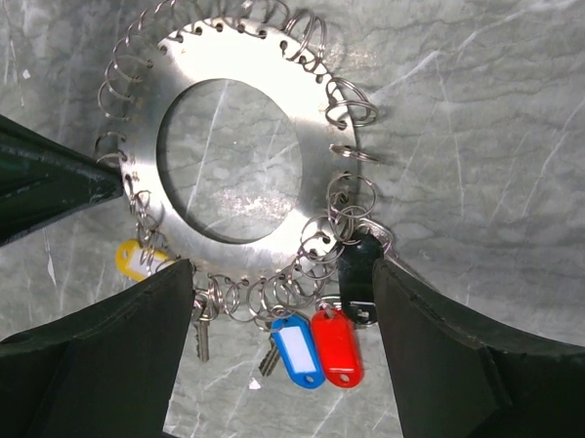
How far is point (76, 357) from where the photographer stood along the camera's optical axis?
0.07 meters

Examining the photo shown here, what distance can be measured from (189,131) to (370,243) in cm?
11.2

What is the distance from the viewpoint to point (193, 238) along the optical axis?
226mm

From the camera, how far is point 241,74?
0.19m

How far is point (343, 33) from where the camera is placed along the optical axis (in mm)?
164

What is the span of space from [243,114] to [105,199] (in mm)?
101

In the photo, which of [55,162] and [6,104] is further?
[6,104]

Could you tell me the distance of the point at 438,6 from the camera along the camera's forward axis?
0.485ft

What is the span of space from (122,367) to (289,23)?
6.00 inches

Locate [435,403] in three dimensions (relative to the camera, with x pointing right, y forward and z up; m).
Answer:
(0.031, 0.084, -0.041)

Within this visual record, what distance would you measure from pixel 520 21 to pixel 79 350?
0.563 feet

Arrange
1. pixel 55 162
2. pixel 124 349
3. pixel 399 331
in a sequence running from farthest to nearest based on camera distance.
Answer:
pixel 55 162 > pixel 399 331 > pixel 124 349

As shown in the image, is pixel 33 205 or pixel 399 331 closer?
pixel 399 331

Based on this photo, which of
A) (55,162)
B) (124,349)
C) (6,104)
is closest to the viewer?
(124,349)

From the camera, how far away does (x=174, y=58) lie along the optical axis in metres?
0.20

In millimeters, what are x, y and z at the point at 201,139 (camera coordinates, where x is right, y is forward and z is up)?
(-49, 206, 43)

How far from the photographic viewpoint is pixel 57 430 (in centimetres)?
6.8

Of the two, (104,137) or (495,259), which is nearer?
(495,259)

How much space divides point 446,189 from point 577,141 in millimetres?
49

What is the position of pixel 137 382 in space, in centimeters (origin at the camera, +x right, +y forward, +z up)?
(-4.0, 9.7, -4.2)

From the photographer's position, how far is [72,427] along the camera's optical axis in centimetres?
7.1

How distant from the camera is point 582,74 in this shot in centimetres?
13.6

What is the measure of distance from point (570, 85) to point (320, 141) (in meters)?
0.10
